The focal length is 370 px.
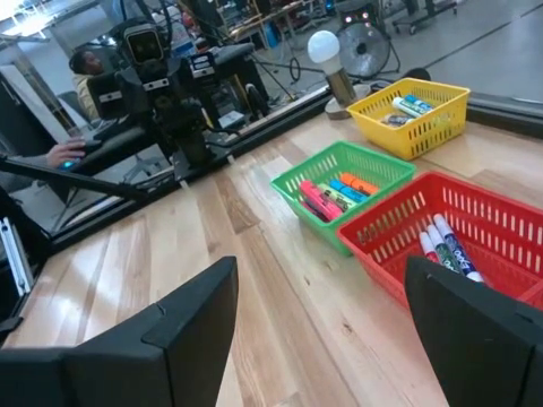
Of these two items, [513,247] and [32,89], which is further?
[32,89]

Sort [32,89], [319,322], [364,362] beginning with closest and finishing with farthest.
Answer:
[364,362] → [319,322] → [32,89]

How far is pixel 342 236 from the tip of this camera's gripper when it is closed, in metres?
0.206

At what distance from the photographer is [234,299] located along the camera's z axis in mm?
99

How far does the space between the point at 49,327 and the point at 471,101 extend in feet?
2.194

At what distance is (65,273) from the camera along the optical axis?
64.7cm

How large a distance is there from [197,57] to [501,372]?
0.577 m

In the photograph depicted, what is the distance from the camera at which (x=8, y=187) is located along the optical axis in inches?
27.26

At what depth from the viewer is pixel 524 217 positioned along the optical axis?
0.254 metres

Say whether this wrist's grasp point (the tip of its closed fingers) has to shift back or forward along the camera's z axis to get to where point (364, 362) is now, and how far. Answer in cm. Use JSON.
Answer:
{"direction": "forward", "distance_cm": 16.2}

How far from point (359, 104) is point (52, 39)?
4.358 meters

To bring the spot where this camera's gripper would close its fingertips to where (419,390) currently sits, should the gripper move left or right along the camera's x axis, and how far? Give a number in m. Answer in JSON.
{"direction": "right", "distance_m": 0.083}

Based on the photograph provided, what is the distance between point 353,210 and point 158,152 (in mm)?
973

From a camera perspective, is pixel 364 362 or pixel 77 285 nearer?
pixel 364 362

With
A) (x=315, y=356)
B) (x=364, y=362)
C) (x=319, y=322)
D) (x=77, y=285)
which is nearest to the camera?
(x=364, y=362)

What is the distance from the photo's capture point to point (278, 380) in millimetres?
289

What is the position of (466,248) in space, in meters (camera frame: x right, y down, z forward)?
(0.172, 0.039, 0.313)

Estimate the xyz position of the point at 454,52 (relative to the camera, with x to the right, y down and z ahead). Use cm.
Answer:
(165.7, -136.9, 323.2)

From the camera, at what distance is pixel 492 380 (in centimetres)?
6.5

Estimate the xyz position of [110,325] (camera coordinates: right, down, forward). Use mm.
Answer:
(-198, 150, 456)

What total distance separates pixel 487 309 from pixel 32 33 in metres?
4.806

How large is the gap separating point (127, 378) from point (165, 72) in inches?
22.36

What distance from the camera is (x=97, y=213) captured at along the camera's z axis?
779 millimetres

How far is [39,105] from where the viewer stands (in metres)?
4.041

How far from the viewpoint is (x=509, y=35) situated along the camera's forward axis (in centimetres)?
307.7

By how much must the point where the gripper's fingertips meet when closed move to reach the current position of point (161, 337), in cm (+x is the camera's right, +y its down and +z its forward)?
(-3.4, 0.3, -4.7)

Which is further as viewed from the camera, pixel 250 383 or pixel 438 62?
pixel 438 62
